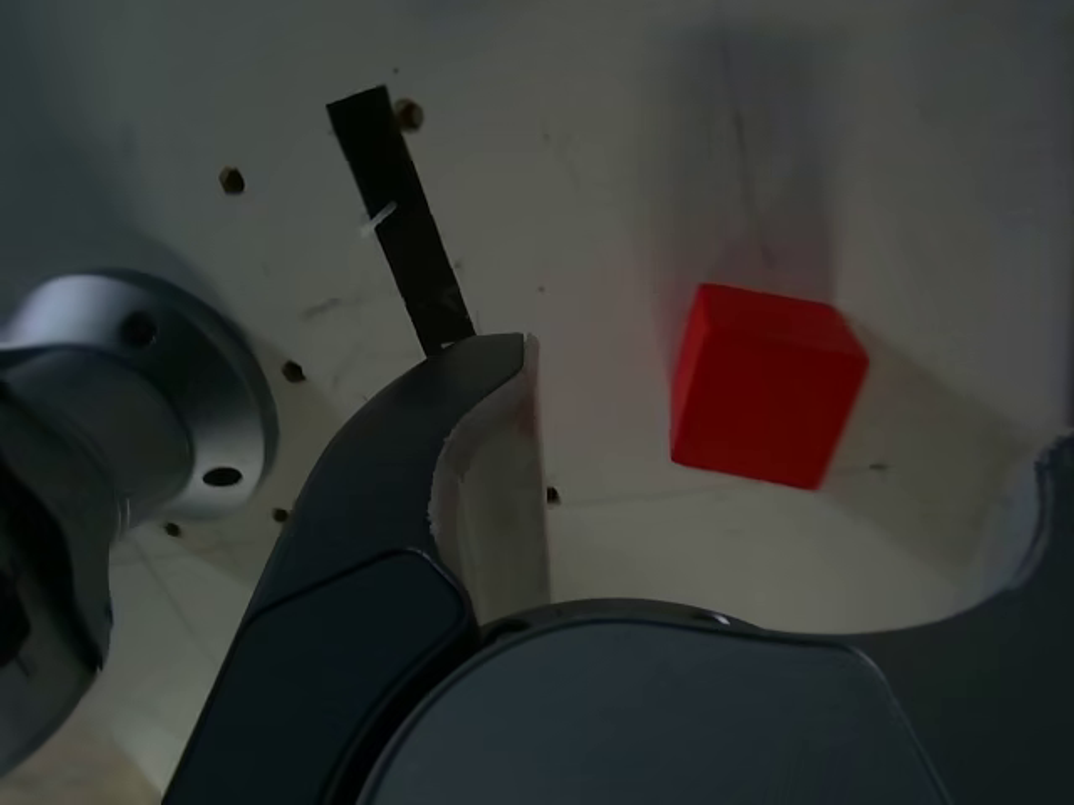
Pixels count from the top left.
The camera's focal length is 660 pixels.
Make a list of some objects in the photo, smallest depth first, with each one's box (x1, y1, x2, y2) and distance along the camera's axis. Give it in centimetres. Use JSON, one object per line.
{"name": "red cube", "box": [671, 285, 868, 490], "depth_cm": 16.0}
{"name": "black tape strip", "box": [327, 86, 475, 356], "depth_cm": 19.3}

